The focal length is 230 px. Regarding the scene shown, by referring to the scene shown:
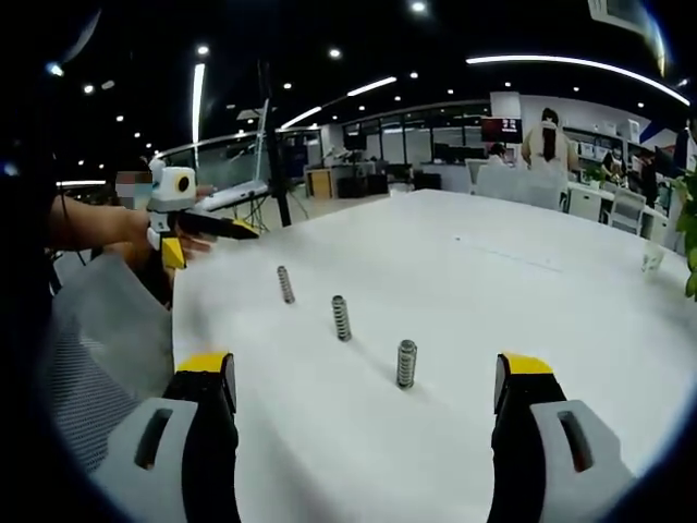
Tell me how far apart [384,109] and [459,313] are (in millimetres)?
6595

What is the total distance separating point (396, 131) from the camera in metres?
5.530

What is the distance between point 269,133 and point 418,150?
5.632 meters

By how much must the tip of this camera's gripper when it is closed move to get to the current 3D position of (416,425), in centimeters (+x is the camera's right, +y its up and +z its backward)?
(4.4, -7.8, -2.4)

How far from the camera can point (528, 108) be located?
329.9 centimetres

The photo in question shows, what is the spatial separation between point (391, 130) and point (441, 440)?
6578mm

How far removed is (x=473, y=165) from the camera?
2366 millimetres

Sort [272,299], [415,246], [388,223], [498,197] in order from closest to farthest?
[272,299]
[415,246]
[388,223]
[498,197]

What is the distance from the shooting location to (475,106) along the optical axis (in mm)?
4341

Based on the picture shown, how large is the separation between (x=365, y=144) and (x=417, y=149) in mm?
1372

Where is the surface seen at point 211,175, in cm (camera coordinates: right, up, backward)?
(-363.7, 200.5, -461.9)

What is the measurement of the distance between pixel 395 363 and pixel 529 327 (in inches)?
7.05

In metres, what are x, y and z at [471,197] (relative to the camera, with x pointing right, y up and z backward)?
(0.526, 0.277, -0.966)

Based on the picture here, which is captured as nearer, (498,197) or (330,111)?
(498,197)

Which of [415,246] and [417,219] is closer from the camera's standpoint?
[415,246]

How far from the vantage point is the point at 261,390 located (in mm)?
191

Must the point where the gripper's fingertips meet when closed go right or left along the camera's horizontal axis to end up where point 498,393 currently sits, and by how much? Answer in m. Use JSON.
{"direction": "right", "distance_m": 0.058}

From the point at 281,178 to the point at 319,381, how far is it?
711 mm

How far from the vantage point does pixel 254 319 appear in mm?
300

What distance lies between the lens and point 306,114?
5.292 metres

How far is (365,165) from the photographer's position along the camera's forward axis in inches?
215.86

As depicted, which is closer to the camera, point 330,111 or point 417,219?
point 417,219

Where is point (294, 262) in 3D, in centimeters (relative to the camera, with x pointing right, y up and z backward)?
(-13.5, -1.1, -47.5)

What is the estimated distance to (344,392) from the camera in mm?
190

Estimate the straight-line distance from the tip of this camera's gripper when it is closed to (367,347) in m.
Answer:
0.126

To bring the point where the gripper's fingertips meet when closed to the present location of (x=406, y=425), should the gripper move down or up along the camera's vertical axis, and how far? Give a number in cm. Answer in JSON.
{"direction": "down", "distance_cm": 7.8}

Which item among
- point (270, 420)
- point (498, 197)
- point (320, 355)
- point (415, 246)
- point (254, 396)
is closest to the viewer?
point (270, 420)
